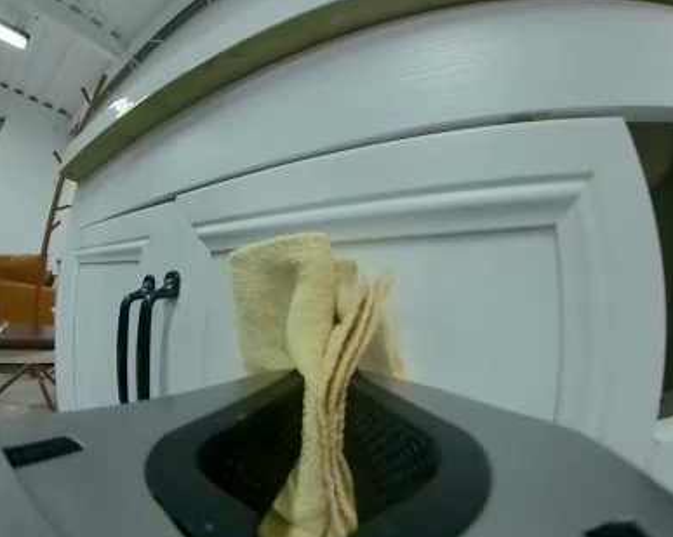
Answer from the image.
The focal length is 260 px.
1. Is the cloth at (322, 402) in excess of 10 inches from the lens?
No
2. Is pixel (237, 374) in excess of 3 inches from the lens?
Yes
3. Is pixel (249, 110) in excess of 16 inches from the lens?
No
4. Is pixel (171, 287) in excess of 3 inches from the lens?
Yes
